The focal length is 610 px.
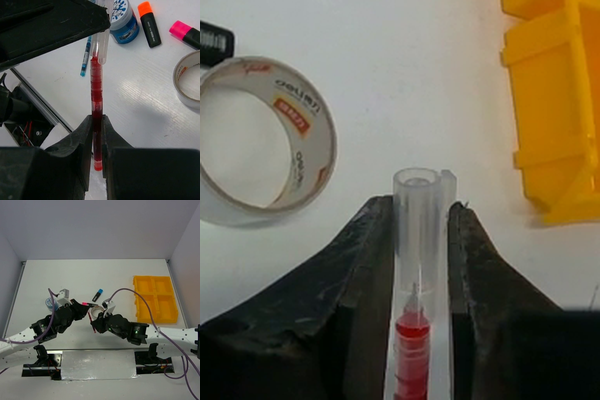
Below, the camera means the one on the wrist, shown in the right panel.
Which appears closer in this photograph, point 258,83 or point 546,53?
point 258,83

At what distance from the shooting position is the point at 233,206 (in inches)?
11.93

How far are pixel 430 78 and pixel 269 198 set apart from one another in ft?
0.537

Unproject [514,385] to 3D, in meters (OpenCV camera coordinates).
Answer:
(0.007, 0.011, 0.036)

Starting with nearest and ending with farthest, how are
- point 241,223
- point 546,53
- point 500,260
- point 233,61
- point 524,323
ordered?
1. point 524,323
2. point 500,260
3. point 233,61
4. point 241,223
5. point 546,53

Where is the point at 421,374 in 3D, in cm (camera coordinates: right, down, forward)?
(0.6, 4.7, 17.0)

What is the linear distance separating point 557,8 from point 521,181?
0.147 meters

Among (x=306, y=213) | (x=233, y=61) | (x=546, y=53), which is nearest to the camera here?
(x=233, y=61)

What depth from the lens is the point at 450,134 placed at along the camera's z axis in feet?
1.509

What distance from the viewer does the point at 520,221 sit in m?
0.496

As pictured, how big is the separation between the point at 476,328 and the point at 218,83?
0.972 ft

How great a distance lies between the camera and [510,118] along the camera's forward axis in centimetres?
50.7

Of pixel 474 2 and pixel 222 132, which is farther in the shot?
pixel 474 2

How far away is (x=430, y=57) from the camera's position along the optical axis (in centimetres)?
45.9

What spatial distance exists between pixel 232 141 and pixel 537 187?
250 millimetres

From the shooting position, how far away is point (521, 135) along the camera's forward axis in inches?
19.87

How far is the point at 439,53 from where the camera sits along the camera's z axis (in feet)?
1.524

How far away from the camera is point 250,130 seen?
0.360m

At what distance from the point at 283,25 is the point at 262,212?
13.6 cm

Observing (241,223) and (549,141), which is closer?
(241,223)

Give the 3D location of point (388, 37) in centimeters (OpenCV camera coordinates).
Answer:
(-0.8, -11.7, 43.6)

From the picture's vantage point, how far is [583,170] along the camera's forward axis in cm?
44.7

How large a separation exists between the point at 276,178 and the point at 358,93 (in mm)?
86
